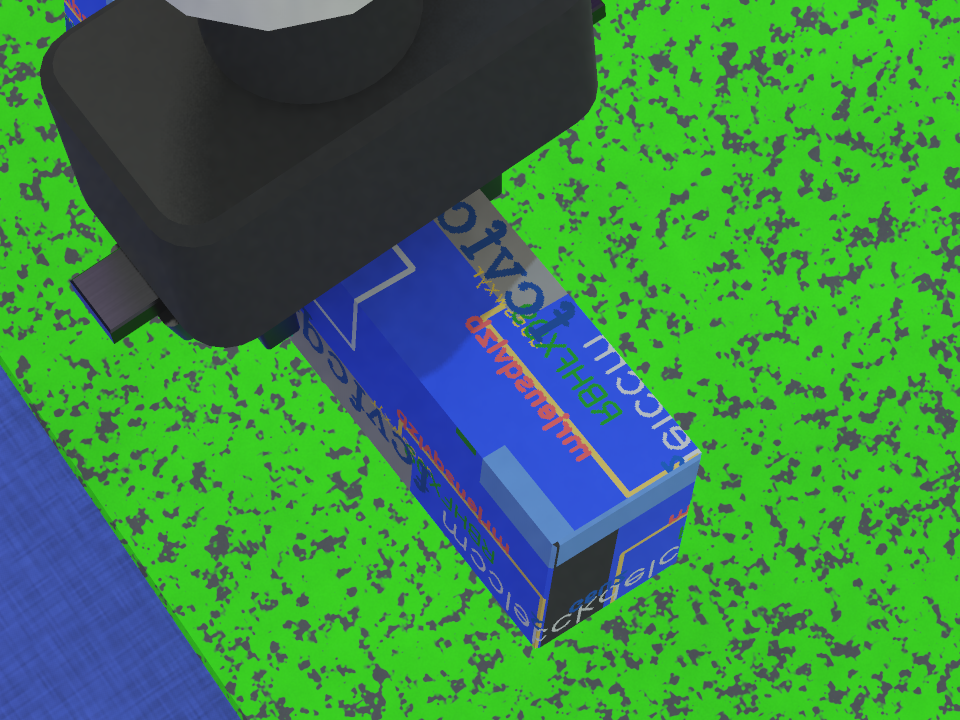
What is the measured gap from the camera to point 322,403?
3.589ft

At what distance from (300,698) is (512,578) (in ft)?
1.202

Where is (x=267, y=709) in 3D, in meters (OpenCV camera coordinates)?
(-0.068, 0.113, 1.099)

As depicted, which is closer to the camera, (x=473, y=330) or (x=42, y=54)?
(x=473, y=330)

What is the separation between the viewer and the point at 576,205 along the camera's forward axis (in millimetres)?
1091

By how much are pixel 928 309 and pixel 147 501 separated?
0.847ft

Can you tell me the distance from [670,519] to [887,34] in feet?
1.258

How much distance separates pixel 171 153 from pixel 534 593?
13.2 centimetres

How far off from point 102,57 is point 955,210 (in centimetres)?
46.6

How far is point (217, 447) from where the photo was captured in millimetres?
1094

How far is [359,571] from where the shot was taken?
1097 millimetres

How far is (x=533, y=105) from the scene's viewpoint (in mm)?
709

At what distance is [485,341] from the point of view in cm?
73.7

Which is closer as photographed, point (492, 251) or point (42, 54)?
point (492, 251)

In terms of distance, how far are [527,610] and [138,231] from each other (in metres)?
0.127

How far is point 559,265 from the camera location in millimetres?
1092

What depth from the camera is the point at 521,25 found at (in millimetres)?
683

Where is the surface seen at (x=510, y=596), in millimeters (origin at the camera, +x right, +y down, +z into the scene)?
(7, 52, 750)

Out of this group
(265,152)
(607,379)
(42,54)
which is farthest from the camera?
(42,54)

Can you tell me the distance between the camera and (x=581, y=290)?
3.584 ft

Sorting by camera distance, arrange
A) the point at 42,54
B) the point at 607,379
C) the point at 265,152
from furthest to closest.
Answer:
the point at 42,54 → the point at 607,379 → the point at 265,152

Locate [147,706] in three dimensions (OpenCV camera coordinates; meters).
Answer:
(-0.177, 0.185, 1.818)
